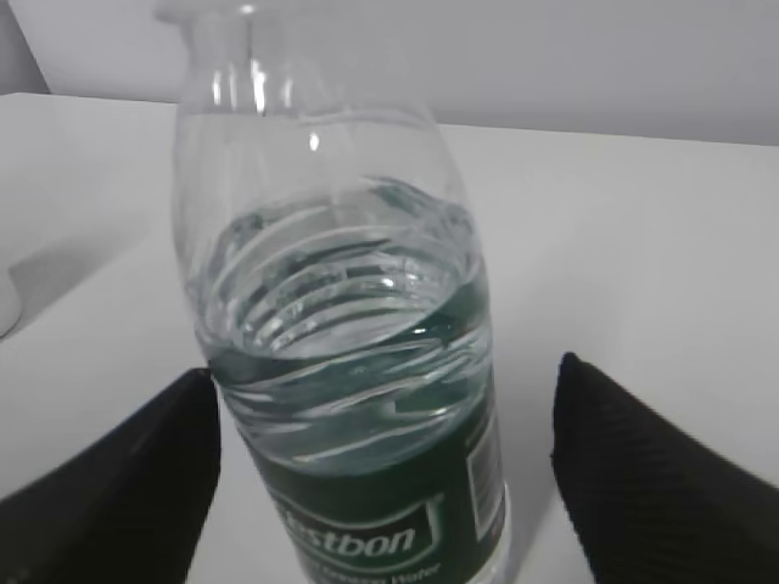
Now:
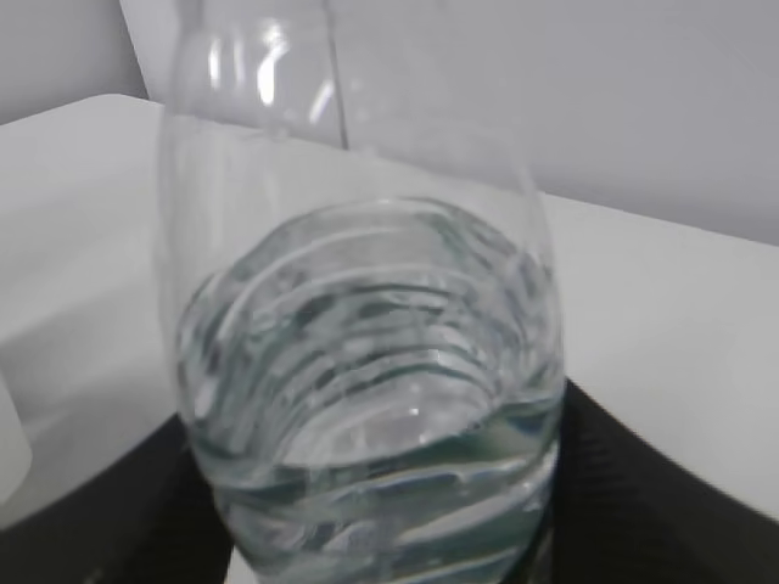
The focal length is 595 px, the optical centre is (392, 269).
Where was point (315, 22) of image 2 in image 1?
out of view
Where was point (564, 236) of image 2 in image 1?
[472, 160]
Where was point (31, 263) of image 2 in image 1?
out of view
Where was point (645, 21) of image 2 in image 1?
out of view
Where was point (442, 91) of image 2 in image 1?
[343, 41]
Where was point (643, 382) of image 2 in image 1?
[548, 266]
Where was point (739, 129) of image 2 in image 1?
[610, 40]
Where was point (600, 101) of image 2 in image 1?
[488, 31]
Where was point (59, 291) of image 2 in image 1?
out of view
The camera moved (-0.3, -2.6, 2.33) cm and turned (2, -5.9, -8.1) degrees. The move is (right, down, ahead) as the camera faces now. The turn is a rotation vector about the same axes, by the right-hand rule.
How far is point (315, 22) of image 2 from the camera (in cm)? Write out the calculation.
Same point in image 1: out of view, so can't triangulate
Depth ~ 45.2 cm
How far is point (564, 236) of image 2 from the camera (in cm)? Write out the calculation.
Same point in image 1: (472, 160)
Lens distortion: small
Corrected for the turn = (472, 160) rotated by (-2, 5.9, 8.1) degrees = (548, 196)
Parallax in y = 196 - 236 = -40 px
Pixels from centre = 196 - 269 = -73 px
Depth = (focal length * move down - pixels from centre * move ahead) / parallax = (595 * (-2.6) - (-73) * 2.33) / (-40) = (-1547 - (-170.09)) / (-40) = -1376.91 / (-40) = 34.4 cm
